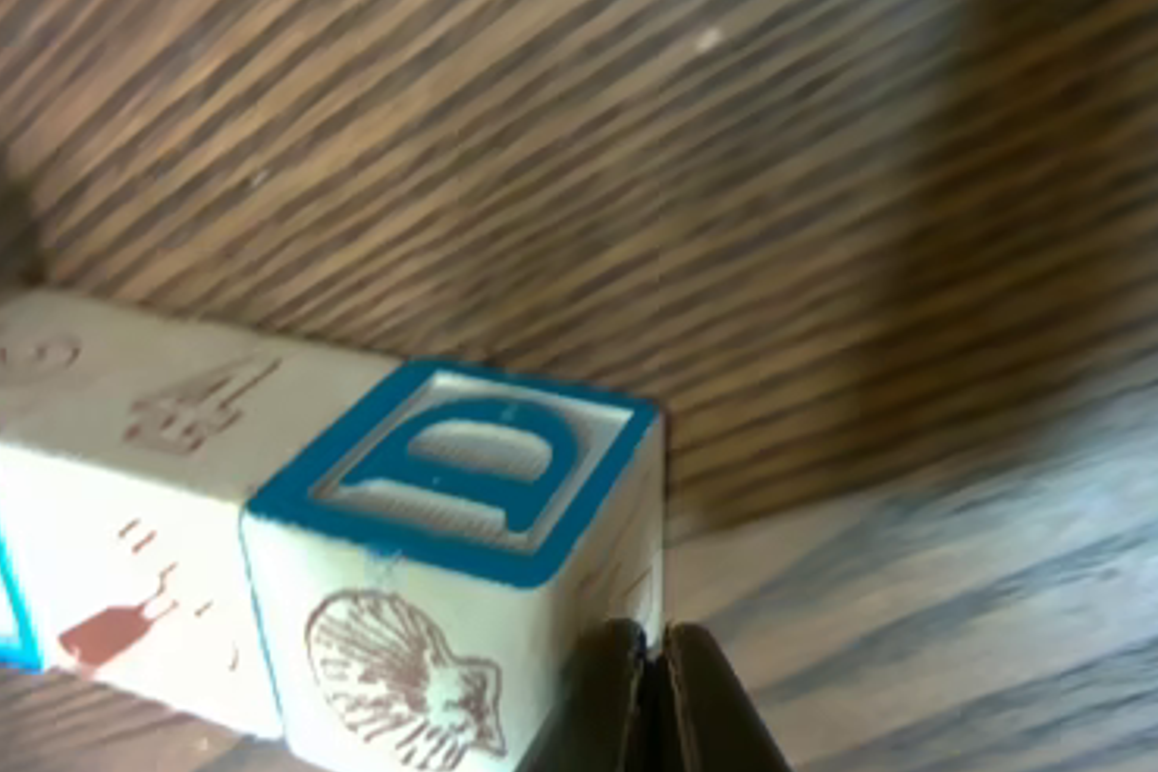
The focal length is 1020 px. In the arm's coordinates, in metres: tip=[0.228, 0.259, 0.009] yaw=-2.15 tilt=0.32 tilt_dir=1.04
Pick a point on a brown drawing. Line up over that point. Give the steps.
Brown drawing: pixel (412, 691)
Where the gripper would land: (704, 554)
Error right in the image: about -0.018 m
Error up in the image: about 0.004 m
Image right, in the arm's axes = (cos(yaw), sin(yaw)) = (cos(-2.15), sin(-2.15)) = (-0.547, -0.837)
Image up, in the arm's axes = (-sin(yaw), cos(yaw)) = (0.837, -0.547)
Move = error right * image right + error up * image up = -0.018 * (-0.547, -0.837) + 0.004 * (0.837, -0.547) = (0.013, 0.013) m
Target = tip + move = (0.228, 0.259) + (0.013, 0.013) = (0.241, 0.272) m
Distance to move = sqrt(0.013^2 + 0.013^2) = 0.018 m
Lined up before the move (within 0.02 m)? 0.018 < 0.02, so yes
